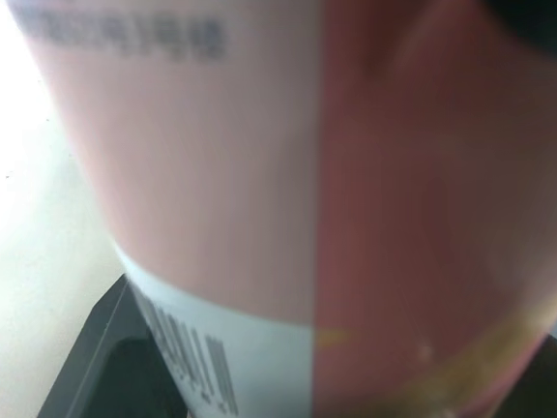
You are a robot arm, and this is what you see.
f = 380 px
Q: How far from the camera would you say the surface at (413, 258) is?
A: 4 cm
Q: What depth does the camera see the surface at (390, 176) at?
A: 4 cm
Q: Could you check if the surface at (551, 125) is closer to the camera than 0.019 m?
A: no
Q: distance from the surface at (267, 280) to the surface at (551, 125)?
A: 4 cm
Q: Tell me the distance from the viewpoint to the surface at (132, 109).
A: 5 cm
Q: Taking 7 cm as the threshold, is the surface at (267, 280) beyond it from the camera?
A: no
